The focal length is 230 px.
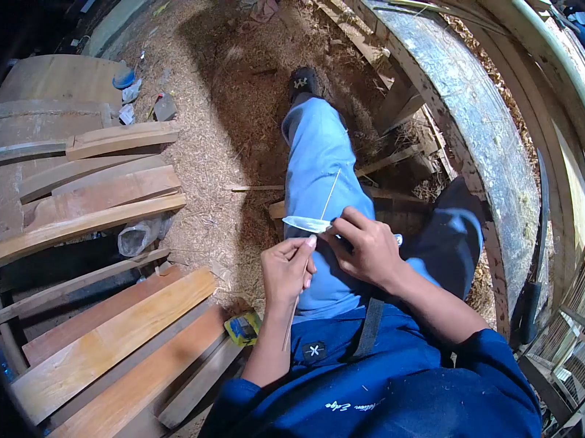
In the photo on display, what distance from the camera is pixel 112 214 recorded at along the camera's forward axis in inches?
23.89

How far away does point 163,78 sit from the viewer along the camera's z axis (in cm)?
97.7

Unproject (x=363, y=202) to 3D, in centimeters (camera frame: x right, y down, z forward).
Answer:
(12.7, -3.0, 39.1)

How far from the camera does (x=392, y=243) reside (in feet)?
1.031

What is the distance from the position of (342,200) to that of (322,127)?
13.4 cm

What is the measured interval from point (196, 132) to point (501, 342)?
1.193 m

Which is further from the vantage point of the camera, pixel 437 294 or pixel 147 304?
pixel 147 304

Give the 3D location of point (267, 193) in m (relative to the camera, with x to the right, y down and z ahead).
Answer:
(-0.096, -0.096, 0.854)

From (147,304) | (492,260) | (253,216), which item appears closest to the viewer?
(492,260)

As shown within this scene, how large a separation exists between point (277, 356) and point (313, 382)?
0.090 metres

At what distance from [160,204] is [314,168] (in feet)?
2.258

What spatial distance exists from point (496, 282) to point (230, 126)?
1013 millimetres

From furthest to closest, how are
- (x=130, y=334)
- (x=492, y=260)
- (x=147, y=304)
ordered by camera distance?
(x=147, y=304) → (x=130, y=334) → (x=492, y=260)

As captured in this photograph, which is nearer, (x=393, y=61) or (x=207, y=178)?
(x=393, y=61)

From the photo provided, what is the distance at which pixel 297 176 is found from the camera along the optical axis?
0.380 meters

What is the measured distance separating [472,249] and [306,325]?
401mm

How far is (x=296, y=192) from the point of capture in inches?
15.02

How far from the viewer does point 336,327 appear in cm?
33.9

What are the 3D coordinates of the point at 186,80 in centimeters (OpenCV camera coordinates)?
(-58.1, -72.7, 92.8)

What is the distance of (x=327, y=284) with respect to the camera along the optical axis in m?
0.369

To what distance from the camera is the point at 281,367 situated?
34.1 centimetres

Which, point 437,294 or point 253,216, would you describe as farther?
point 253,216

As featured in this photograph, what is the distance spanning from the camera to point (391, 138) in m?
0.650
